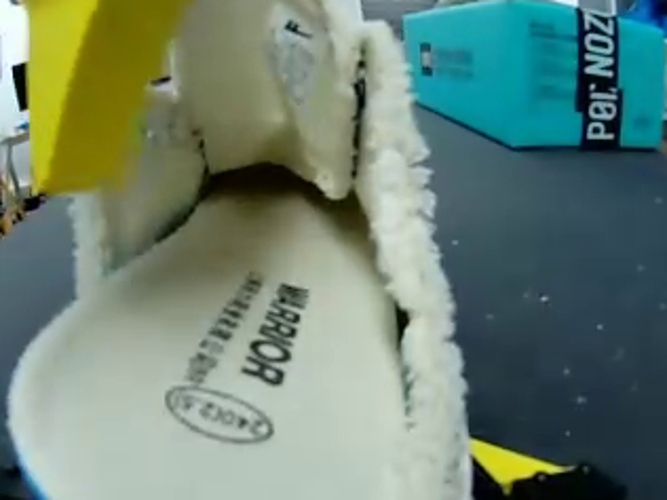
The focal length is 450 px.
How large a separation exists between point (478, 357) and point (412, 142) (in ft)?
0.274

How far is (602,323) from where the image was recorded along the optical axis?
5.99 inches

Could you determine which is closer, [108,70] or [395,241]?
[108,70]

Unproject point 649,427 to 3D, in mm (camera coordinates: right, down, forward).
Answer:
(100, 52, 104)

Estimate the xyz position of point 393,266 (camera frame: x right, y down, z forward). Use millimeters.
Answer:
(12, 3, 87)

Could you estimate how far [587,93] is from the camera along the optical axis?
37.2 centimetres

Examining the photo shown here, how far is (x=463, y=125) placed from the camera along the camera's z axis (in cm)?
50.7

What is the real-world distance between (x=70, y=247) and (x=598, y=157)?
467 mm

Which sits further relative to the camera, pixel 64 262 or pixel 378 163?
pixel 64 262

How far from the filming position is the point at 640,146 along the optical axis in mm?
405

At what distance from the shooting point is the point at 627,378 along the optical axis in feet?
0.406

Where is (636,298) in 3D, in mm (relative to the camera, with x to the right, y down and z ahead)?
(137, 19, 165)

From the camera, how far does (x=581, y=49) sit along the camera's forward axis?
13.83 inches

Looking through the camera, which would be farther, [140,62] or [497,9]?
[497,9]

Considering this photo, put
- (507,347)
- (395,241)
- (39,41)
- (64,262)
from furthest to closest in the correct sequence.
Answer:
(64,262)
(507,347)
(395,241)
(39,41)

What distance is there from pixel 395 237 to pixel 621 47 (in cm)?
44.3

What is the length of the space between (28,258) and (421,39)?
0.555m

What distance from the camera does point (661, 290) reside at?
168mm

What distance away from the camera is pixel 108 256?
0.086 meters

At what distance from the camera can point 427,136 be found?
457 millimetres

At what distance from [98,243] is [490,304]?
0.475ft

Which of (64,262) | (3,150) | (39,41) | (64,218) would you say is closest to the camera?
(39,41)

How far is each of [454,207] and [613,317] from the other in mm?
131
